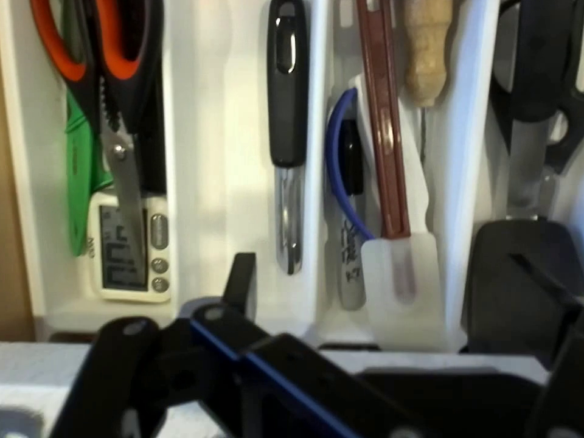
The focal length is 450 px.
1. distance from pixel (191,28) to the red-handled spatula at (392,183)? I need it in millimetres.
Approx. 166 mm
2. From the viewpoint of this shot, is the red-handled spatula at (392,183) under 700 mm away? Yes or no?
Yes
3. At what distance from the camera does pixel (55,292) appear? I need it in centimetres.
Approx. 31.4 cm
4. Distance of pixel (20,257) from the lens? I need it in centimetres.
Approx. 29.2 cm
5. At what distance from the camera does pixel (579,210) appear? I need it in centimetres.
Approx. 30.9 cm
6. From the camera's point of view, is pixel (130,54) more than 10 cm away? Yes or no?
Yes
